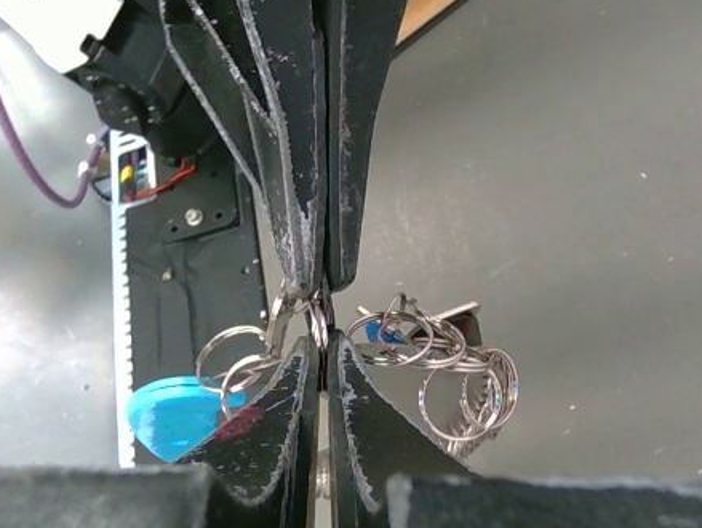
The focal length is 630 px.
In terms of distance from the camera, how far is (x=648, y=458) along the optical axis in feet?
1.240

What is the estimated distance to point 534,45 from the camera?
1.632ft

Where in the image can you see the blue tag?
(175, 420)

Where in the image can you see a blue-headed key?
(376, 336)

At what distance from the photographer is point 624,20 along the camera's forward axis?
48.5 centimetres

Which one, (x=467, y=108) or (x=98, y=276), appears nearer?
(x=467, y=108)

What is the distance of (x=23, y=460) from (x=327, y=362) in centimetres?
45.5

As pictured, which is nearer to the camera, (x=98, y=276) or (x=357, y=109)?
(x=357, y=109)

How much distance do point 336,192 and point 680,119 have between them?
40.2 cm

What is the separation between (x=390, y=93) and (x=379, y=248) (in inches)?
5.40

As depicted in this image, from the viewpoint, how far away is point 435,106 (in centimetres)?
50.3

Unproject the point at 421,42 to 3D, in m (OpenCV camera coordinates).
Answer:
(0.059, -0.187, 0.528)

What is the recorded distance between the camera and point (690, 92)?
45.1cm

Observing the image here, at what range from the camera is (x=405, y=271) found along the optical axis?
46.1 centimetres

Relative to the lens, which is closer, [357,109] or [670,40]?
[357,109]

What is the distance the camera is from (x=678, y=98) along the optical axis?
17.77 inches

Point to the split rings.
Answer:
(454, 373)

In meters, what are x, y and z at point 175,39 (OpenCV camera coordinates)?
(-0.045, -0.057, 0.158)

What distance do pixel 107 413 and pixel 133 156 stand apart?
22.9cm

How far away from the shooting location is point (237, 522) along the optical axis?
0.138 feet
